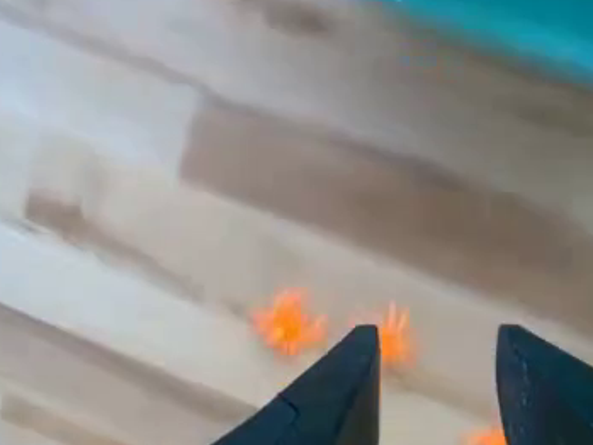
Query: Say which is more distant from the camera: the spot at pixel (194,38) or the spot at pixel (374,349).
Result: The spot at pixel (194,38)
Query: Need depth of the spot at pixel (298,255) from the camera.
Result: Around 0.247 metres
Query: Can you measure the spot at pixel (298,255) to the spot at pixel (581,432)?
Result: Around 0.188 metres
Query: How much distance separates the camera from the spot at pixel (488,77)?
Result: Around 0.216 metres
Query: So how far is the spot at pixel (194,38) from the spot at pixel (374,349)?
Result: Around 0.191 metres
